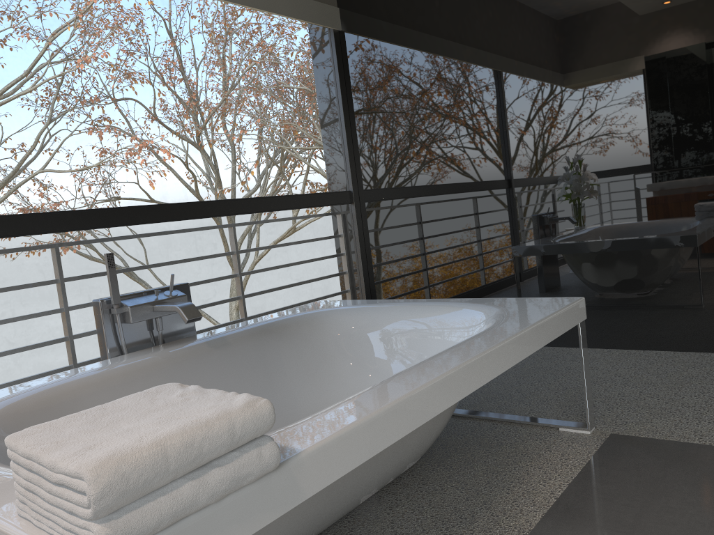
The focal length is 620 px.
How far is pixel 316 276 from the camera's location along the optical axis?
5.84 meters

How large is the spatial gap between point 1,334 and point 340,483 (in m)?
3.02

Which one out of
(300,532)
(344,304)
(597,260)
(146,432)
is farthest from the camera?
(597,260)

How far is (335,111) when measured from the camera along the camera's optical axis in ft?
28.5

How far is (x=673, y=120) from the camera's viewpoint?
3.09 metres

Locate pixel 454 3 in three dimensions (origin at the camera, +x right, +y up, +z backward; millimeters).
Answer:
(590, 1551, -3721)

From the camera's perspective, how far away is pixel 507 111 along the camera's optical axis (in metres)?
3.61

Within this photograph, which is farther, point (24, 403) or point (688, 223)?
point (688, 223)

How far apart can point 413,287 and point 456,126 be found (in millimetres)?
1096

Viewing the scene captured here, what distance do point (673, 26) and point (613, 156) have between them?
2.22ft

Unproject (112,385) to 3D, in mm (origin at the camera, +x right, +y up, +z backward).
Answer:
(-802, -408, -2028)

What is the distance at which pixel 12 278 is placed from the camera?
3.80 metres

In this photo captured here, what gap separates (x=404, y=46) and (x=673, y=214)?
6.32 feet

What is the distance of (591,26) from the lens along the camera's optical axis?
10.7ft

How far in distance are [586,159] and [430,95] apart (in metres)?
1.07

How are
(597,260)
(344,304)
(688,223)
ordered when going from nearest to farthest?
(344,304)
(688,223)
(597,260)

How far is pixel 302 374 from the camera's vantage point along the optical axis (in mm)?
2599

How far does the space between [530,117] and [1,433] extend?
9.82 ft

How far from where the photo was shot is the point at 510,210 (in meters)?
3.69

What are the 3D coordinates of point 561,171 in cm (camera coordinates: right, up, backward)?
(115, 51, -347)

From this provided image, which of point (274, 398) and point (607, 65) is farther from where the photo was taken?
point (607, 65)

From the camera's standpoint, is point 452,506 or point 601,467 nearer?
point 452,506

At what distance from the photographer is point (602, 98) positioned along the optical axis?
3283 mm
